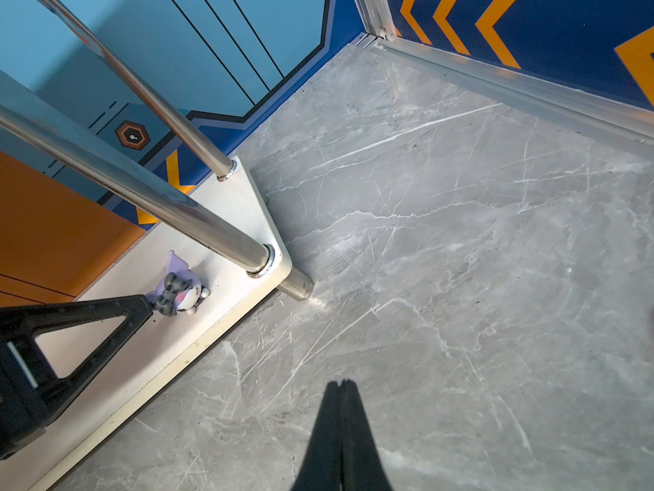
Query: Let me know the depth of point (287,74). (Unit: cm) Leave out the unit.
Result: 51.9
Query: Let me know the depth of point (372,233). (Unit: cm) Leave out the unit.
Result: 28.0
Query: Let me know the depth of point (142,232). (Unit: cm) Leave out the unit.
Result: 58.2
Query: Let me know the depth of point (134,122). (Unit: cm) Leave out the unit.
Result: 46.9
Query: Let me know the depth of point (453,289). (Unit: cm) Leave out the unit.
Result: 21.6
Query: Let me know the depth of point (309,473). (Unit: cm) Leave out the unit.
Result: 6.1
